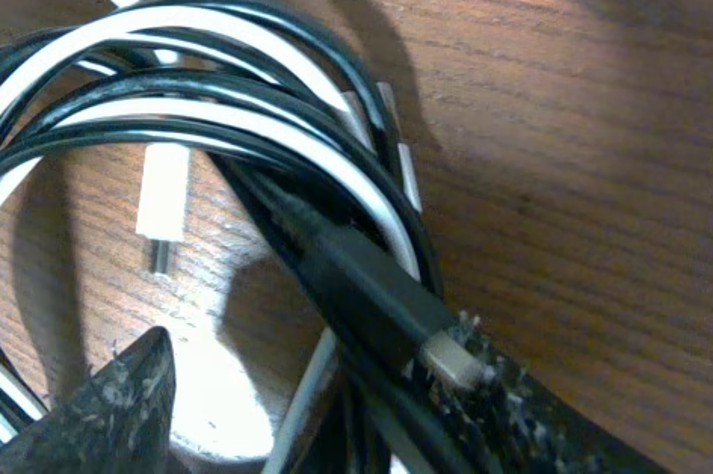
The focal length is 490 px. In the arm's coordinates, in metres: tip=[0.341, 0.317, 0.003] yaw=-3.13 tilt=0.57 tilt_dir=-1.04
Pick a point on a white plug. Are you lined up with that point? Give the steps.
White plug: pixel (160, 215)
Where the gripper would land: (303, 369)
Error right in the image ~ -0.033 m
Error up in the image ~ 0.031 m
Image right, in the arm's axes = (cos(yaw), sin(yaw)) = (cos(-3.13), sin(-3.13)) = (-1.000, -0.012)
Image up, in the arm's axes = (-sin(yaw), cos(yaw)) = (0.012, -1.000)
Move = error right * image right + error up * image up = -0.033 * (-1.000, -0.012) + 0.031 * (0.012, -1.000) = (0.033, -0.031) m
Goal = tip + move = (0.341, 0.317) + (0.033, -0.031) = (0.374, 0.286) m
Distance to move = sqrt(0.033**2 + (-0.031)**2) = 0.045 m
Lined up (within 0.02 m)? 0.045 >= 0.02, so no
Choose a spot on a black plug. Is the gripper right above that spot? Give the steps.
Black plug: pixel (396, 301)
Where the gripper would land: (303, 369)
Error right in the image ~ 0.022 m
Error up in the image ~ 0.019 m
Image right, in the arm's axes = (cos(yaw), sin(yaw)) = (cos(-3.13), sin(-3.13)) = (-1.000, -0.012)
Image up, in the arm's axes = (-sin(yaw), cos(yaw)) = (0.012, -1.000)
Move = error right * image right + error up * image up = 0.022 * (-1.000, -0.012) + 0.019 * (0.012, -1.000) = (-0.022, -0.019) m
Goal = tip + move = (0.341, 0.317) + (-0.022, -0.019) = (0.319, 0.298) m
Distance to move = sqrt((-0.022)**2 + (-0.019)**2) = 0.029 m
Lined up (within 0.02 m)? 0.029 >= 0.02, so no
